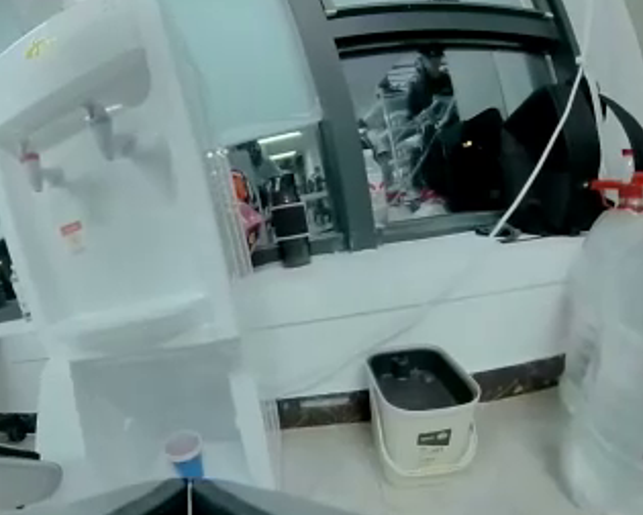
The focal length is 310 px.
From the viewpoint, point (372, 236) is farther than point (123, 350) by approximately 62.4 cm.
From the viewpoint, point (417, 144) is farther than point (178, 442) by approximately 67.0 cm.
From the viewpoint, point (374, 82) is farther than point (386, 458) by approximately 53.9 cm.
The z-distance from the camera to point (419, 238) is 99.0 cm.
Point (372, 236) and point (178, 442) sit about 73.3 cm from each other.
As the crow flies, point (417, 144) to point (419, 238) is 35.0 cm.
